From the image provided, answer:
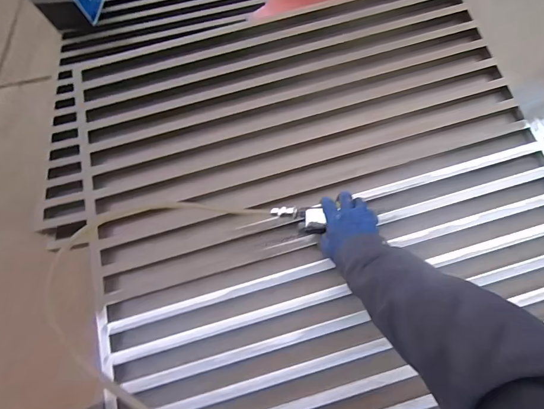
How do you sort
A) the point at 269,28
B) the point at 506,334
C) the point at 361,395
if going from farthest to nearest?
the point at 269,28
the point at 361,395
the point at 506,334

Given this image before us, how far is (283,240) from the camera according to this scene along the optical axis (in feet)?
2.344

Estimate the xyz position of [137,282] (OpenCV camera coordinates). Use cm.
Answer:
(-27.5, 15.9, 74.2)

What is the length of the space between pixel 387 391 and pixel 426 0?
91.8 centimetres

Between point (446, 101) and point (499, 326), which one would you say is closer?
point (499, 326)

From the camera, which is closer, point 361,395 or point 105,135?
point 361,395

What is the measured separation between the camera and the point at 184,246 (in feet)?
2.543

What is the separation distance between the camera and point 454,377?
1.106 ft

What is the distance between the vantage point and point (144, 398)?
0.656 metres

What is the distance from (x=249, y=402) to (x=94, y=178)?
1.857ft

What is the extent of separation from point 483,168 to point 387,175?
21.9cm

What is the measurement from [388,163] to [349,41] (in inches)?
14.58

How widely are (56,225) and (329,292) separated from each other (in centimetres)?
64.5

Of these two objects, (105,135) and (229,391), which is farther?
(105,135)

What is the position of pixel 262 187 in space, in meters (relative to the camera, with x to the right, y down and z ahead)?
(-0.019, -0.041, 0.792)

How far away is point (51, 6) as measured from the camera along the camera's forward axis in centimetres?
97.0

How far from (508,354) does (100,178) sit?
2.616 ft

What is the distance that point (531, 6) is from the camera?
27.34 inches

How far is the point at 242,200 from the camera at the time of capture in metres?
0.762

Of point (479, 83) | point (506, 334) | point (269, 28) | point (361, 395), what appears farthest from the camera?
point (269, 28)

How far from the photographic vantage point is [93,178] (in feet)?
2.553

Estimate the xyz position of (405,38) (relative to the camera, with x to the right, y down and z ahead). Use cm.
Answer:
(36.5, -45.2, 84.7)

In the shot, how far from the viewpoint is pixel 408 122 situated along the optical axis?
839 millimetres
